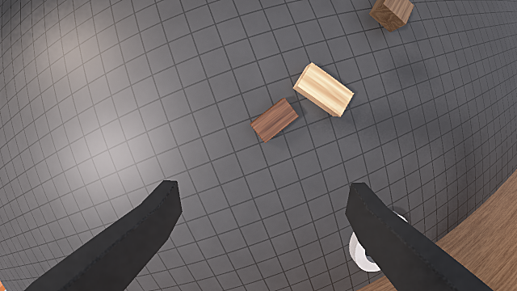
Current distance from fingertips to the point at [156, 51]? Report lengths in centimeters. Reply in plain English.
Answer:
Something like 28.3 centimetres.
In the image seen by the wrist camera, must the arm shift upward or downward to aim at the block at [323, 90]? Reply in plain English.
Answer:
Go up.
Please say distance from gripper finger tip until the block at [274, 120]. Report lengths in centimeters. Reply in plain English.
Answer:
I'd put it at 18.9 centimetres.
How far should you strafe to line up with the block at [323, 90]? Report lengths in centimeters. Reply in plain English.
Answer:
7.6 centimetres to the right to line up with the block at [323, 90].
Relative to the hand, does the block at [392, 13] fall on the left or right? Reply in plain English.
Answer:
Confirmed: right.
In the image seen by the wrist camera, must the arm shift upward or downward to aim at the block at [392, 13]? Reply in plain English.
Answer:
Shift up.
